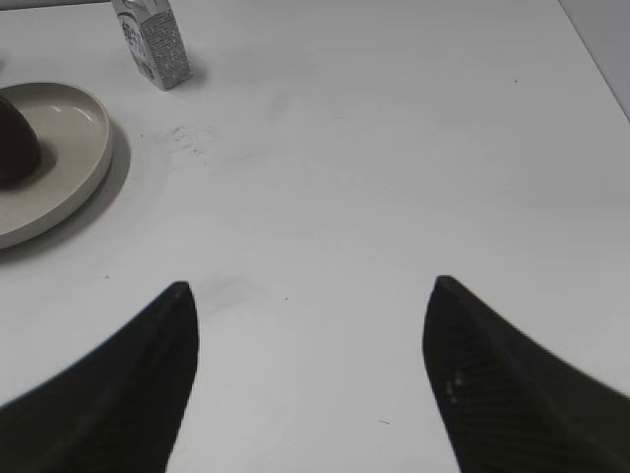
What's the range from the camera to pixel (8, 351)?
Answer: About 38.2 cm.
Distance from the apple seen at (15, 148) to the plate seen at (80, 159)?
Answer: About 5.7 cm.
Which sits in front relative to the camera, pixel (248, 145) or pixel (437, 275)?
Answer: Pixel (437, 275).
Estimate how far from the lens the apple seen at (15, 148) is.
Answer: About 45.2 cm.
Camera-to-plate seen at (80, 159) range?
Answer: About 49.2 cm.
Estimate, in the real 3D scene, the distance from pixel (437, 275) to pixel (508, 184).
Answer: About 11.7 cm.
